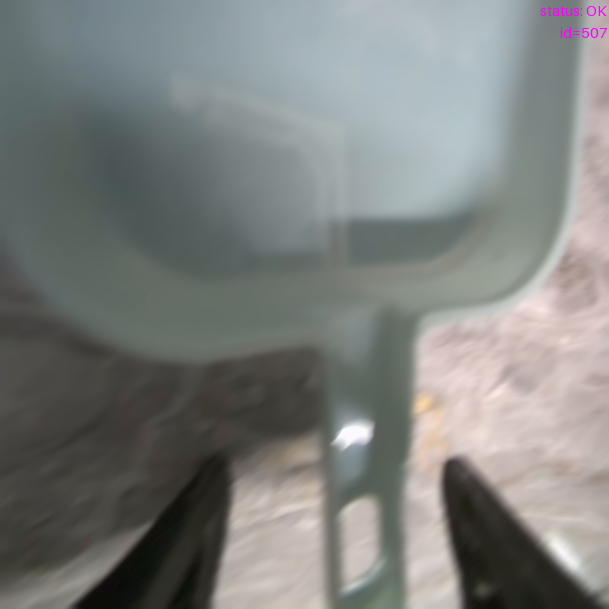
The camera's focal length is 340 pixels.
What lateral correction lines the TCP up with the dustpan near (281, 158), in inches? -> 0.5 inches to the left
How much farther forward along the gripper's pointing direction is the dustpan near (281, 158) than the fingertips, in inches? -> around 1.0 inches
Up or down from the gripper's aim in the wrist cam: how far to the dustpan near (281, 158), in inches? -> 3.0 inches up
